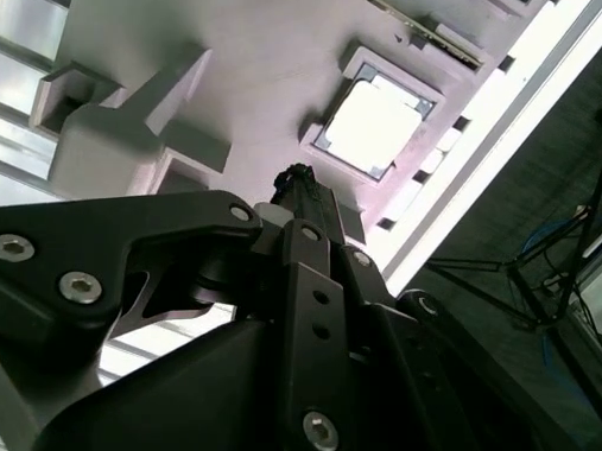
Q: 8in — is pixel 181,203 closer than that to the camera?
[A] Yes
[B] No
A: [A] Yes
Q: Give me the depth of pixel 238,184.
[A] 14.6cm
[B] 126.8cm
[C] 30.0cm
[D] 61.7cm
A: [C] 30.0cm
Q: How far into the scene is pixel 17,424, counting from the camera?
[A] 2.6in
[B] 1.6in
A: [A] 2.6in
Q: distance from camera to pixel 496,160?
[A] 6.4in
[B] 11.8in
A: [B] 11.8in
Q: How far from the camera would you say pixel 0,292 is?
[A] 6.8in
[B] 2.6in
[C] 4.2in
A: [B] 2.6in
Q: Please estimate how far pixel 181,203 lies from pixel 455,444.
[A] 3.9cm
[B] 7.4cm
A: [B] 7.4cm
